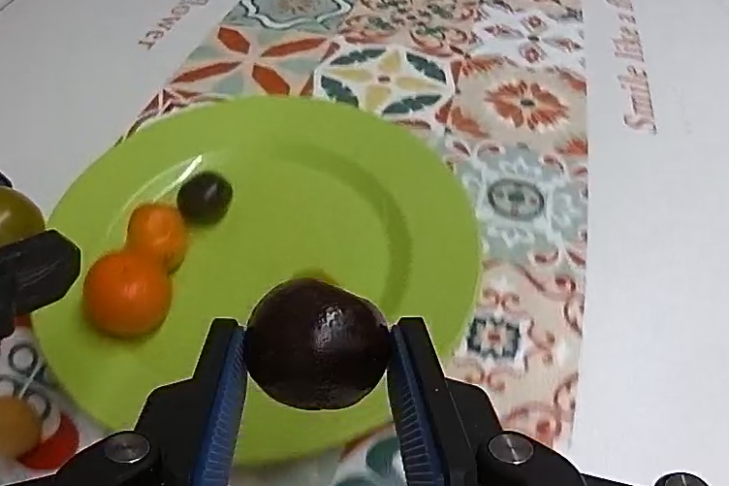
Imagine someone sliding the patterned runner @ column 429, row 4 over to the small dark fruit @ column 203, row 196. Right or left, in the image?
a: right
b: left

b

If the robot picked up the dark avocado @ column 316, row 345 and carried it to the patterned runner @ column 429, row 4, would that object end up farther from the camera or closer to it than where it started?
a: farther
b: closer

a

Is the dark avocado @ column 316, row 345 too wide for gripper fingers that max out at 0.012 m?
a: Yes
b: No

a

In this wrist-camera image, is the green plate @ column 337, row 192 farther from the camera than the patterned runner @ column 429, row 4 or closer to it?
a: farther
b: closer

b

